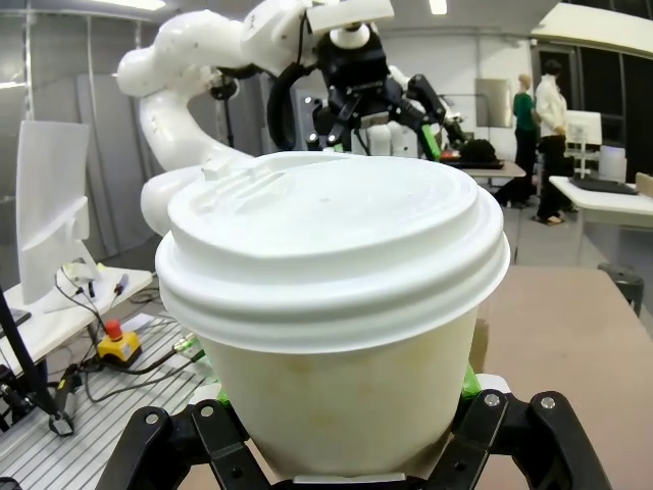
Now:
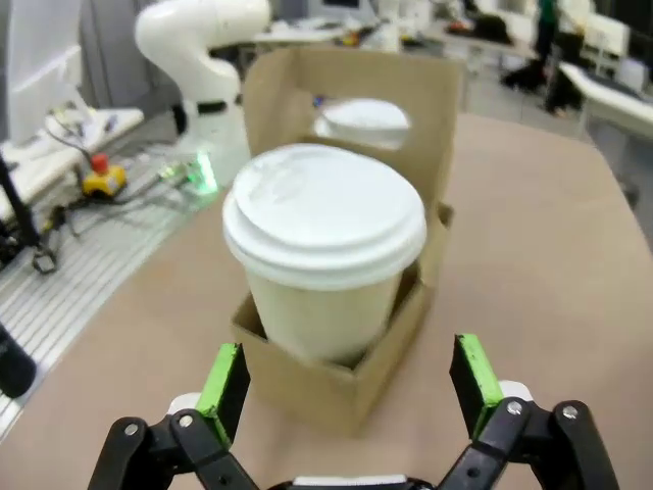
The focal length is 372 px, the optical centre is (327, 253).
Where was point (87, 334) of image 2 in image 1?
out of view
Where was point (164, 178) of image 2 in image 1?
[179, 349]
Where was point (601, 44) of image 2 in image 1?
[581, 138]
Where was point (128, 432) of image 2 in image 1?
on the gripper
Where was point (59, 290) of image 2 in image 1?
[79, 456]
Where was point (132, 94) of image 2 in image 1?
[136, 238]
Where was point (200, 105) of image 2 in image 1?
hidden
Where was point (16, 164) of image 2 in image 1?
[29, 315]
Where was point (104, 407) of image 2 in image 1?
out of view
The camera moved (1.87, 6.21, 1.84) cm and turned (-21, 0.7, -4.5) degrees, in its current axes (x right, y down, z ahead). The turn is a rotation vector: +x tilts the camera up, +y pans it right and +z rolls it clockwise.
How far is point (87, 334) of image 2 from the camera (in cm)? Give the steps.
Same point in image 1: out of view, so can't triangulate
Depth by eye ≈ 30.6 cm
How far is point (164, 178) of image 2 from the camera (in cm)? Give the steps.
Same point in image 1: (179, 349)
Lens distortion: too large to triangulate
Depth by eye ≈ 70.3 cm
